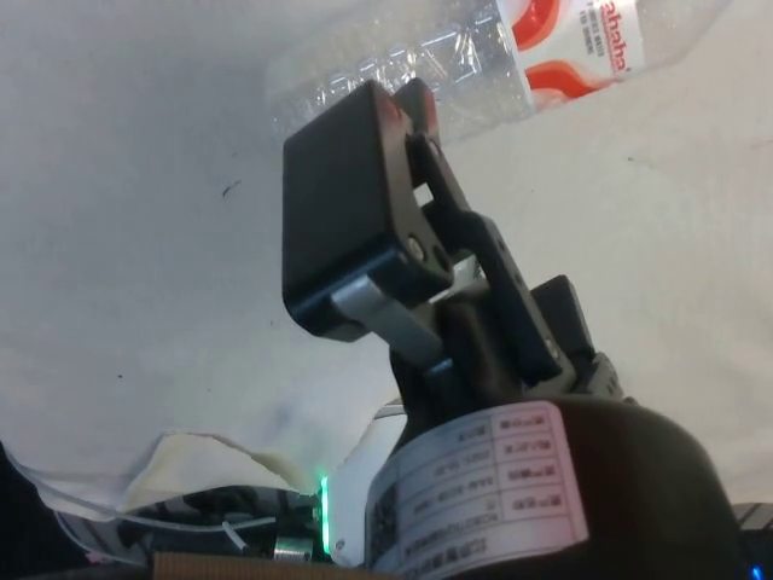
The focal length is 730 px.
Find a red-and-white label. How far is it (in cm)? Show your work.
Location: (577, 47)
Opposite edges: (516, 56), (637, 20)
Size in the image = √((637 - 516)² + (56 - 20)²) = 126 px
Physical size ≈ 4.7 cm
Depth = focal length · physical size / size in the image = 730 · 4.7 / 126 = 27.2 cm
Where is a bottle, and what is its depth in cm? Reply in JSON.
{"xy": [500, 61], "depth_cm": 29.6}
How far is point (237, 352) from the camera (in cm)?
53.6
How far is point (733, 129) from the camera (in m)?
0.40
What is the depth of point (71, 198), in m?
0.41
